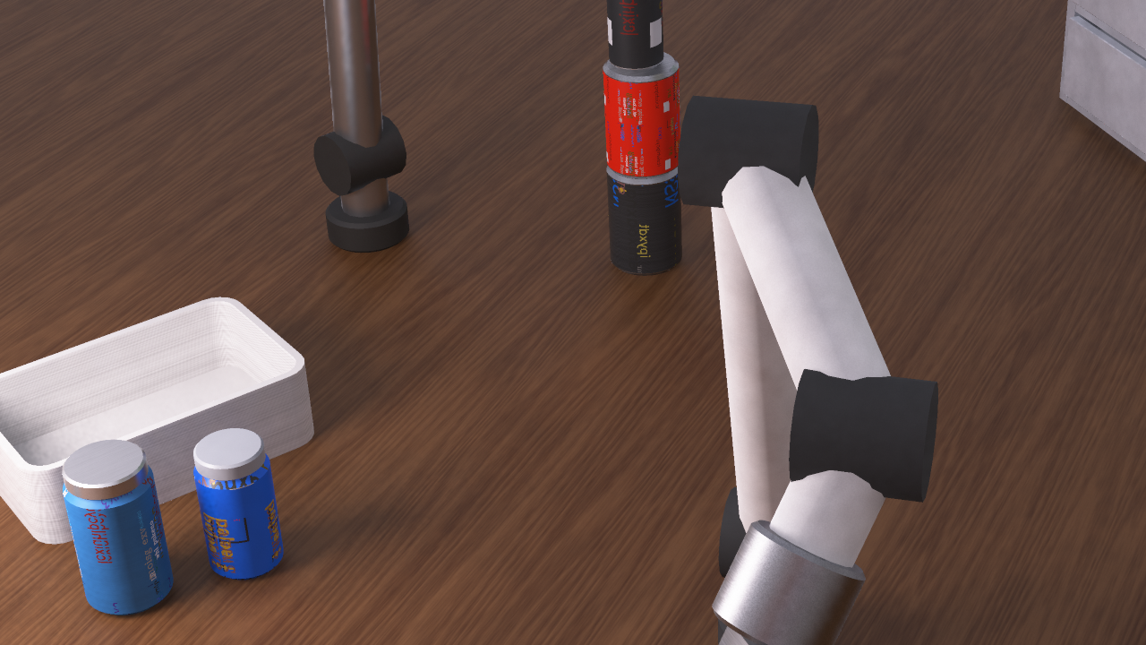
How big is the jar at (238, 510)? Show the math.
True size: about 12.5 cm
Endpoints: (225, 429), (250, 579)
Size in the image = sqrt((250 - 225)^2 + (579 - 429)^2) = 152 px
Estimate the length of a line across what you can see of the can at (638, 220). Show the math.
True size: about 7.2 cm
Endpoints: (609, 221), (680, 219)
Size in the image = sqrt((680 - 609)^2 + (221 - 219)^2) = 71 px
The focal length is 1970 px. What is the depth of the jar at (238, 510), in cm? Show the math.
Distance = focal length * true size / size in the image = 1970 * 12.5 / 152 = 162.0 cm
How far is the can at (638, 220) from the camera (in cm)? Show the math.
Distance = focal length * true size / size in the image = 1970 * 7.2 / 71 = 199.8 cm
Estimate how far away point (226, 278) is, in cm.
204.1
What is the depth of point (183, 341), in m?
1.850
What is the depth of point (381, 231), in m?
2.061
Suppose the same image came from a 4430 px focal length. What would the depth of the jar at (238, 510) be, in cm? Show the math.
Distance = focal length * true size / size in the image = 4430 * 12.5 / 152 = 364.3 cm
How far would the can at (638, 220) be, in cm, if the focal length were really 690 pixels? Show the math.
Distance = focal length * true size / size in the image = 690 * 7.2 / 71 = 70.0 cm
